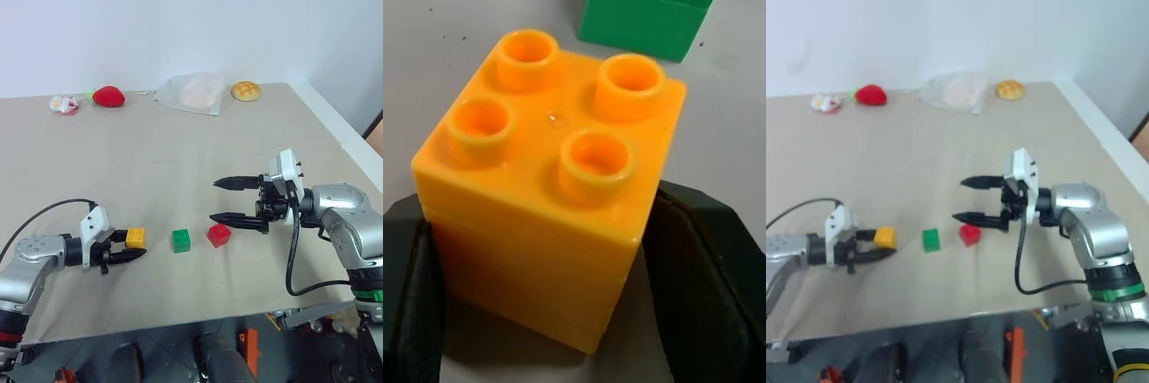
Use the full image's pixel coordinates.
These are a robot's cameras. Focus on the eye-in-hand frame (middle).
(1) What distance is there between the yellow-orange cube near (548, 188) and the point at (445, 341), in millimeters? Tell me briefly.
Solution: The distance of the yellow-orange cube near (548, 188) from the point at (445, 341) is about 36 millimeters.
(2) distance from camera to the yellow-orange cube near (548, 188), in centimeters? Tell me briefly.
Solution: The yellow-orange cube near (548, 188) sits 6.9 centimeters from the camera.
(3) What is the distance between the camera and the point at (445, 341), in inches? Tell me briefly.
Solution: In camera coordinates, the point at (445, 341) has a depth of 3.3 inches.
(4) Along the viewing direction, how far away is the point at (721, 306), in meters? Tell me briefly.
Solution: Seen from the camera, the point at (721, 306) lies at a depth of 0.068 meters.
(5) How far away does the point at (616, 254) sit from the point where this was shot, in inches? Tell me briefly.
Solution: The point at (616, 254) appears at a camera distance of 2.7 inches.
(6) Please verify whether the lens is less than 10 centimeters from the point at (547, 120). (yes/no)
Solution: yes
